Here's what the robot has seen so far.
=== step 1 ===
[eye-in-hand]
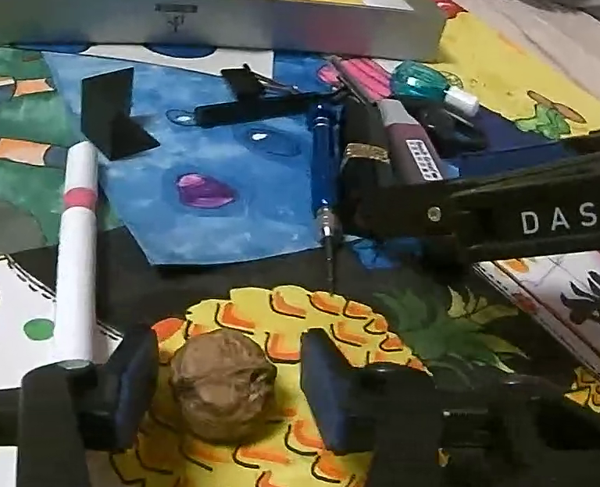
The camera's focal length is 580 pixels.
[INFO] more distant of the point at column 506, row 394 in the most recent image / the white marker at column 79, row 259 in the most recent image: the white marker at column 79, row 259 in the most recent image
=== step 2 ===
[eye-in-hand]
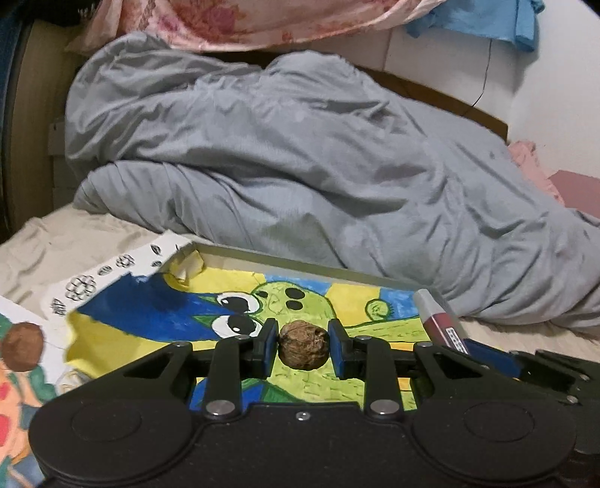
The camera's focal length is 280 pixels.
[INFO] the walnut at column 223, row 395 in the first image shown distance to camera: 135 mm
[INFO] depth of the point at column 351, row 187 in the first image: 233 mm
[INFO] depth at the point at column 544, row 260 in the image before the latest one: 247 mm
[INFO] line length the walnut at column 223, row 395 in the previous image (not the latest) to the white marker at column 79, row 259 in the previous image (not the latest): 72 mm
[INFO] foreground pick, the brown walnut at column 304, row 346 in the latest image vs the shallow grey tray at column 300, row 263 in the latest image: the brown walnut
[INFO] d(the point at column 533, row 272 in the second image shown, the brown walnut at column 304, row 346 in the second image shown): 393 mm
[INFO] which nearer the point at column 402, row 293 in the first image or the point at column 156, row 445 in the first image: the point at column 156, row 445 in the first image
